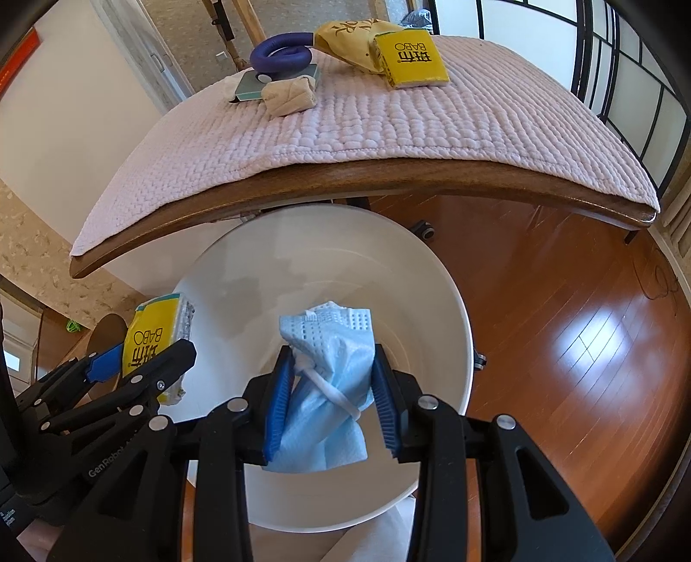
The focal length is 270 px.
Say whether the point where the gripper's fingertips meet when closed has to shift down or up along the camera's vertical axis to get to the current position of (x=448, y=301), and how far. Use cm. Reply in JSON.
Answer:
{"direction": "up", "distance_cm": 3.0}

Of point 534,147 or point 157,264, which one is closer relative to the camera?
point 534,147

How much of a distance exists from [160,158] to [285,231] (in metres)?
0.198

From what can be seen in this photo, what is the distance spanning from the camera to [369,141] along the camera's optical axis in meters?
0.148

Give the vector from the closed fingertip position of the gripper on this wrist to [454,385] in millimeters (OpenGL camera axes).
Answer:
(77, -24, -21)

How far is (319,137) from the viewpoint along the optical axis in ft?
0.530

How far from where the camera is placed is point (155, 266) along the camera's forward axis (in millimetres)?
863

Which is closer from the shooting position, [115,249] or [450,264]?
[115,249]

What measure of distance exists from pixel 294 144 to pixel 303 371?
5.80 inches

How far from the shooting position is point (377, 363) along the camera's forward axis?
0.322 ft

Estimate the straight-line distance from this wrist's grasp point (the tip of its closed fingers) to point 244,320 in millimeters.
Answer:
210

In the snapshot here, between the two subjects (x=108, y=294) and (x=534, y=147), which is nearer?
(x=534, y=147)

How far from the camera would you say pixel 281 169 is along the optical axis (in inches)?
6.51

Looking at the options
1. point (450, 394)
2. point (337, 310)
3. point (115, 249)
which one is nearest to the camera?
point (337, 310)

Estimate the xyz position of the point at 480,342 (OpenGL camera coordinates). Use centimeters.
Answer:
(54.1, -18.6, -85.6)

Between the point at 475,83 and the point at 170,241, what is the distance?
37.86 inches

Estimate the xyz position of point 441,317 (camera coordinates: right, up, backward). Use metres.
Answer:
(0.077, -0.018, -0.177)

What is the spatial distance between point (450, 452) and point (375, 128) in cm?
18.0

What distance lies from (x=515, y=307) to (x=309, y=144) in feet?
3.405

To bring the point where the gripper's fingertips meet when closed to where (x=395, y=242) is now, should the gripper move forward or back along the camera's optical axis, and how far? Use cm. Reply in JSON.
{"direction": "forward", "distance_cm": 7.4}

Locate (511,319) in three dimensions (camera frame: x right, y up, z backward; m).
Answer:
(0.693, -0.108, -0.857)

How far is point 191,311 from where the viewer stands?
155 mm

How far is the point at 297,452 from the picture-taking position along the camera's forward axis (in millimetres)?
88

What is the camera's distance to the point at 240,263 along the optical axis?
274 millimetres

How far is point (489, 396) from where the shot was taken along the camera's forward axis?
2.529 ft

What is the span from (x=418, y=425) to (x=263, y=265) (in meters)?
0.247

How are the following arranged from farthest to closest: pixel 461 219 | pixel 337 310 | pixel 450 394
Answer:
pixel 461 219
pixel 450 394
pixel 337 310
